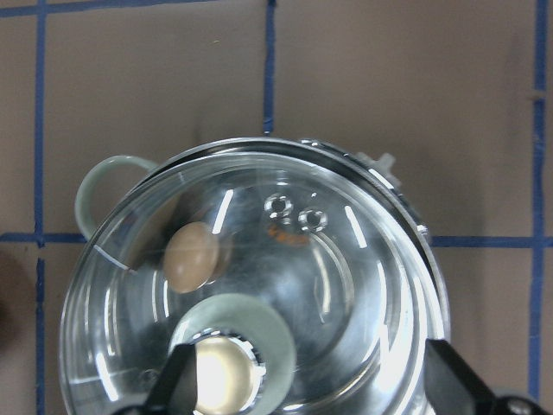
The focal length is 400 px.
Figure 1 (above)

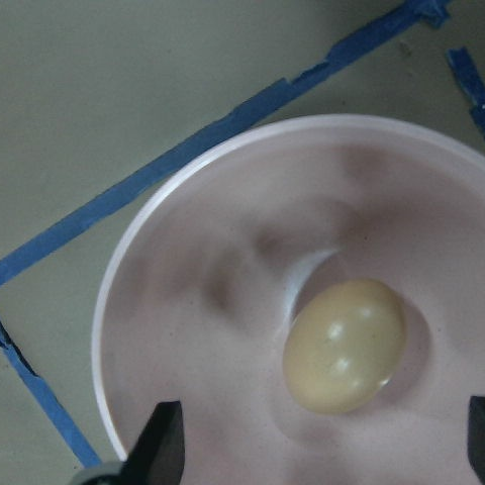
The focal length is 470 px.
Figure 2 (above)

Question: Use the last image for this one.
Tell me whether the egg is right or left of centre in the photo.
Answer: Right.

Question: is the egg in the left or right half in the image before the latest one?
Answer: Left.

